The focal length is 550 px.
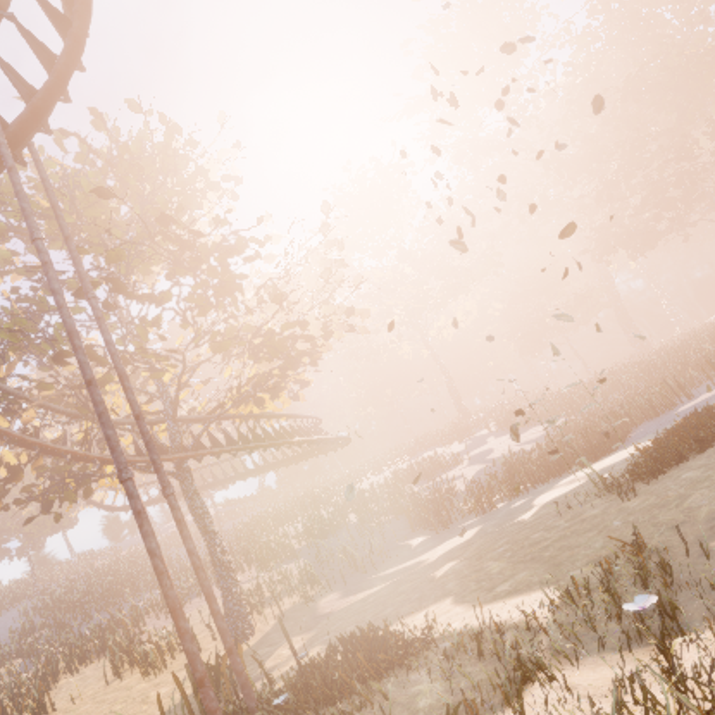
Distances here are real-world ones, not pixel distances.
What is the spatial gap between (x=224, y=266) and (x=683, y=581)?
14.0 m

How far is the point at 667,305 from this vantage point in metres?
82.7

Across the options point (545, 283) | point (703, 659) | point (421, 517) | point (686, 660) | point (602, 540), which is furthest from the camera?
point (545, 283)

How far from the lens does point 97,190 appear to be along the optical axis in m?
13.1

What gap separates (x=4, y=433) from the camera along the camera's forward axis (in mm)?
15635

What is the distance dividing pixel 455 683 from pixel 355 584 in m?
13.1

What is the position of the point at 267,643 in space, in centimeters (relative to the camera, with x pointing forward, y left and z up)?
(1669, 275, -854)

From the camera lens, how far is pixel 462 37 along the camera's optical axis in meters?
55.7

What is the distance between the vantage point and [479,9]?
52796mm

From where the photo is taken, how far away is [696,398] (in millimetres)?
22623

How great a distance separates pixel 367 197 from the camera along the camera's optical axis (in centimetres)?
4953

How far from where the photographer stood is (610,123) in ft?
149

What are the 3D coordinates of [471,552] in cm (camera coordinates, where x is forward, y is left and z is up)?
(1418, -278, -483)

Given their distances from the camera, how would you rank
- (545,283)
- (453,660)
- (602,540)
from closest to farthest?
(453,660) → (602,540) → (545,283)

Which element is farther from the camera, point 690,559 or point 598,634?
point 690,559

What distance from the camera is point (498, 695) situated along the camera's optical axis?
5.90 metres

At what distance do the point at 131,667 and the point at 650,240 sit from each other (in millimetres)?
45332

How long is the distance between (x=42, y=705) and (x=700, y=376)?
109 feet

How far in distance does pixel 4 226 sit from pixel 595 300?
171ft

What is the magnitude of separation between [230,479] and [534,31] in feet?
173

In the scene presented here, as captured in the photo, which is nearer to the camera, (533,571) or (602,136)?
(533,571)

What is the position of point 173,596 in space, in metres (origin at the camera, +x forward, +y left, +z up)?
(6.60, 2.24, -2.87)

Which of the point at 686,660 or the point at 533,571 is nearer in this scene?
the point at 686,660
